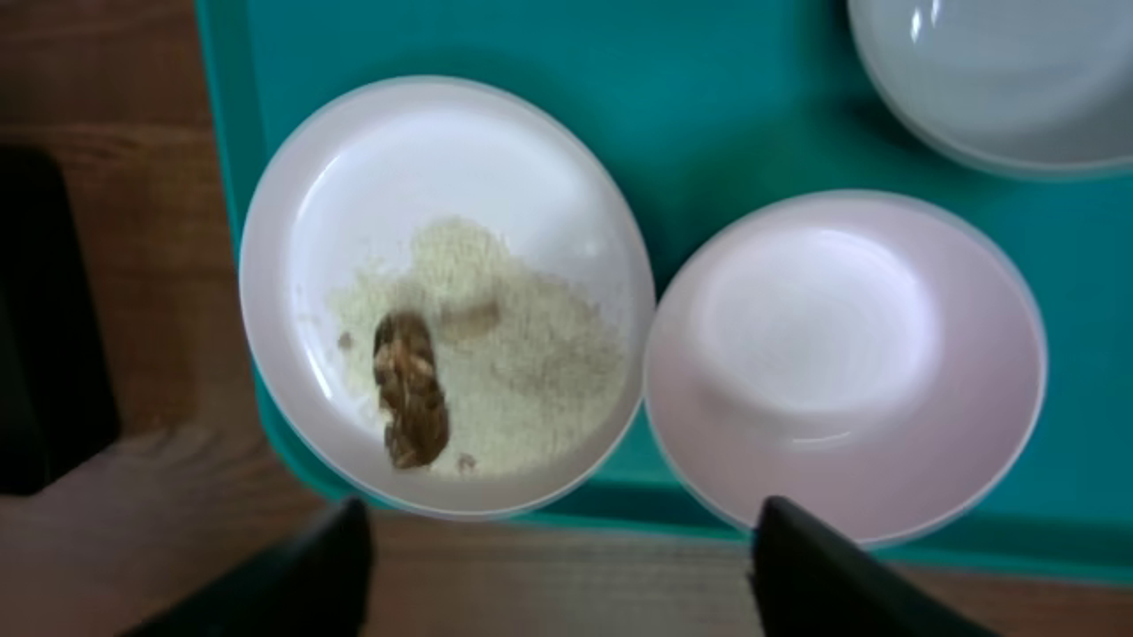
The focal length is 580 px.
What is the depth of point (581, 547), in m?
0.277
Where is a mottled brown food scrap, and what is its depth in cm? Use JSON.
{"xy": [411, 391], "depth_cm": 24.9}
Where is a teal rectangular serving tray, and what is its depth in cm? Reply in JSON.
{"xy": [710, 91], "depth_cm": 21.8}
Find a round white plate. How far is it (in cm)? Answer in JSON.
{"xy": [427, 149], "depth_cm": 24.3}
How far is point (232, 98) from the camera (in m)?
0.252
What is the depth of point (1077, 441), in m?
0.216
